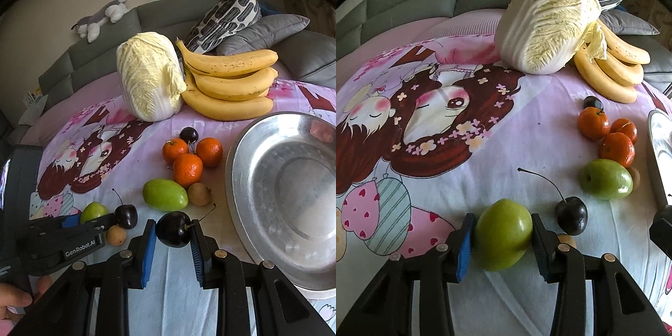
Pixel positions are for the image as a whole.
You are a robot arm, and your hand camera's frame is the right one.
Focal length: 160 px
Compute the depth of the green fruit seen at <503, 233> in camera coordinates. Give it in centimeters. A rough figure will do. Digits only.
9

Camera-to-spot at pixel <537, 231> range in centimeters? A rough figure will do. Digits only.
9

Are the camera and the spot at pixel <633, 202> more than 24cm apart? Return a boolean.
false

